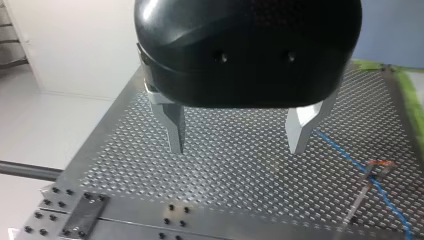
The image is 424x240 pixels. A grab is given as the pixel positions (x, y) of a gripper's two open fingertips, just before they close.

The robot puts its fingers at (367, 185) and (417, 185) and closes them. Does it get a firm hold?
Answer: No

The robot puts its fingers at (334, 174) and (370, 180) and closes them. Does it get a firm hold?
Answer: No

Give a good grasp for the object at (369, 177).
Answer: [[350, 164], [401, 177]]

